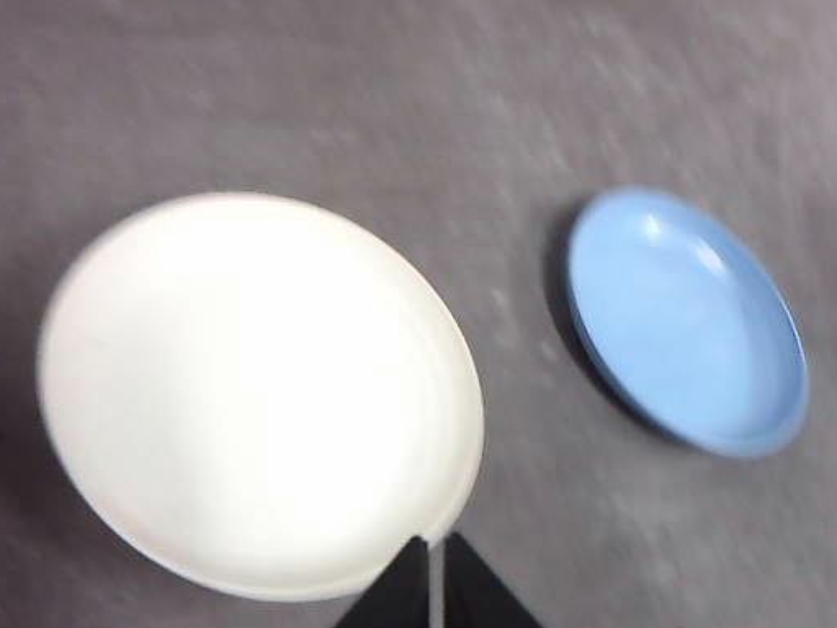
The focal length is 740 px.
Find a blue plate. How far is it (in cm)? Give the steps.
Position in the image: (684, 324)
Edge pixels: (579, 218), (795, 434)
Size in pixels = sqrt((795 - 579)**2 + (434 - 218)**2) = 305 px
Physical size ~ 20.4 cm
Depth = focal length * physical size / size in pixels = 740 * 20.4 / 305 = 49.5 cm
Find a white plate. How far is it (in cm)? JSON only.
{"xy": [264, 403], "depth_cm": 36.0}
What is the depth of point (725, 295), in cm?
56.0
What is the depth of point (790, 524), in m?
0.49
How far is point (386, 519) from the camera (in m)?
0.35
